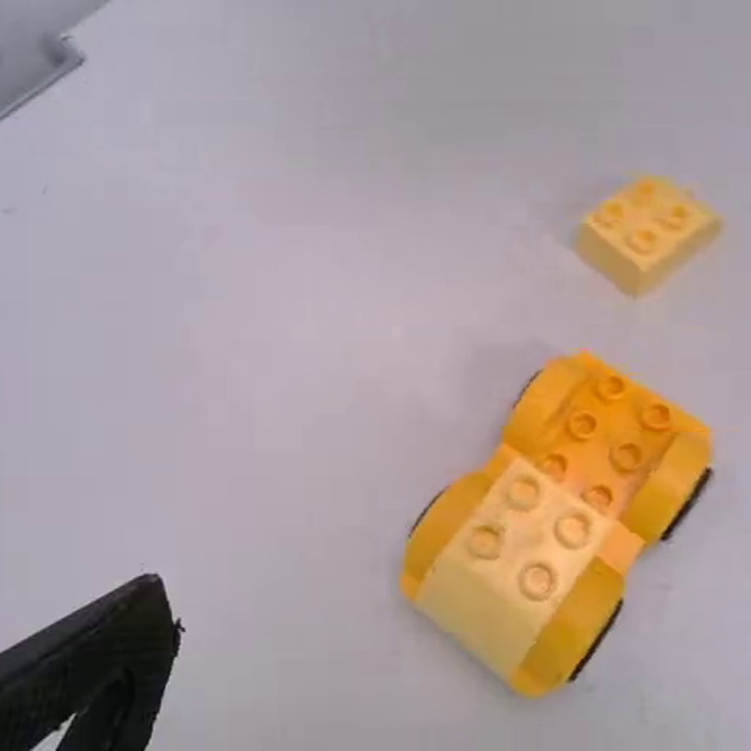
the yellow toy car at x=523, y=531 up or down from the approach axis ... down
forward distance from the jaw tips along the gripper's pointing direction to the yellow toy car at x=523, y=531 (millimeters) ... 56
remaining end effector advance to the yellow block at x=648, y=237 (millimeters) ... 150
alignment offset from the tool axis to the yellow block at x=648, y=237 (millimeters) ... 65 right, 23 up
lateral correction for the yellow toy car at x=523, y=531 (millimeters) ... 14 right
